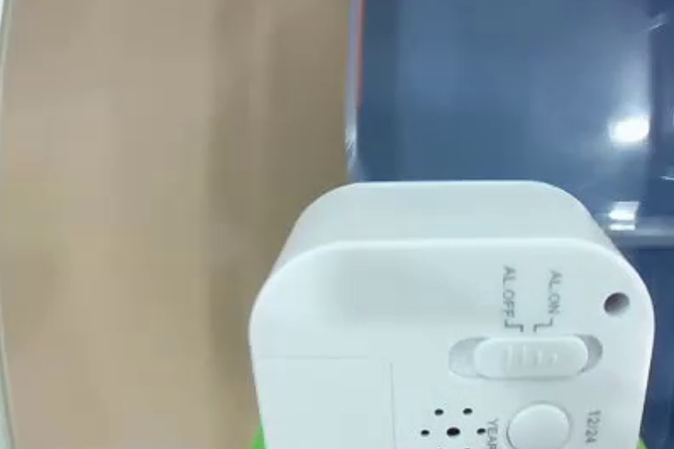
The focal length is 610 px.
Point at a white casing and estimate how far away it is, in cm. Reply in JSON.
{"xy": [424, 310], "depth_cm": 9.2}
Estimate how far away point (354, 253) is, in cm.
8.9
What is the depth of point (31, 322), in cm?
34.7
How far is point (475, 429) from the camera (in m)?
0.098
